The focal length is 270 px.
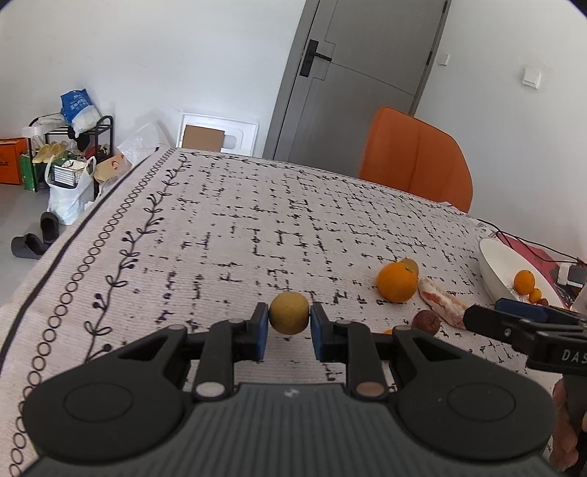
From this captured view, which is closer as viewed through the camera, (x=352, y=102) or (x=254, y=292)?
(x=254, y=292)

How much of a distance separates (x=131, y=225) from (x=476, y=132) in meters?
1.460

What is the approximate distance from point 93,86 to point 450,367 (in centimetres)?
200.5

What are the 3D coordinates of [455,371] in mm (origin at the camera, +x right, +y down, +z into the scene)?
(46, 35, 60)

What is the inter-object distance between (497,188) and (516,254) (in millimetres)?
819

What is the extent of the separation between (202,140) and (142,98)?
19.58 inches

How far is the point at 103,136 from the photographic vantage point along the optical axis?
1.328 metres

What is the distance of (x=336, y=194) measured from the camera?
408 millimetres

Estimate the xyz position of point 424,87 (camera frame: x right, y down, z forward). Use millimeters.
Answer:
(885, -1045, 1435)

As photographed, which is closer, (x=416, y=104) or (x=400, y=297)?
(x=400, y=297)

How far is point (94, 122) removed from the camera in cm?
120.6

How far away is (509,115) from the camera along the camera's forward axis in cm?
83.2

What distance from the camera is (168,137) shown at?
4.867 ft

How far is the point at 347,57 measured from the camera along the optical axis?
1.319m

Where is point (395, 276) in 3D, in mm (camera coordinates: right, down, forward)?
(92, 28, 229)

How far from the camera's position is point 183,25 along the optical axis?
3.565 ft

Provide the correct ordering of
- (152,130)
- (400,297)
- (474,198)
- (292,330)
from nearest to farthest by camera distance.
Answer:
(292,330)
(400,297)
(474,198)
(152,130)

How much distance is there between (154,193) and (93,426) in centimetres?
28.6

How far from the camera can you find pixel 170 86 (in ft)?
4.271

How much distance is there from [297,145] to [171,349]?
66.31 inches

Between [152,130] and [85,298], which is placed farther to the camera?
[152,130]

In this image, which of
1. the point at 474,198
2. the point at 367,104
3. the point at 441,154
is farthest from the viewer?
the point at 367,104

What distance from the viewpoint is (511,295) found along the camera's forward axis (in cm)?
24.1
